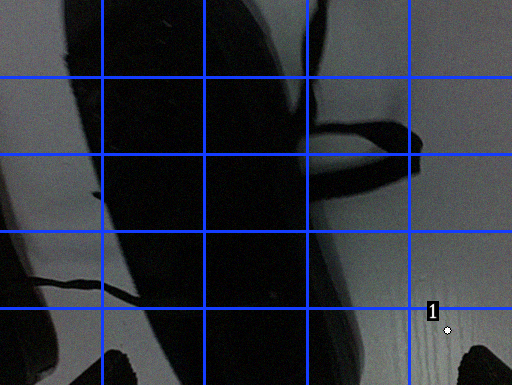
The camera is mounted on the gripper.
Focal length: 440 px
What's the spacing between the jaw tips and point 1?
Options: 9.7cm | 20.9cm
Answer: 9.7cm
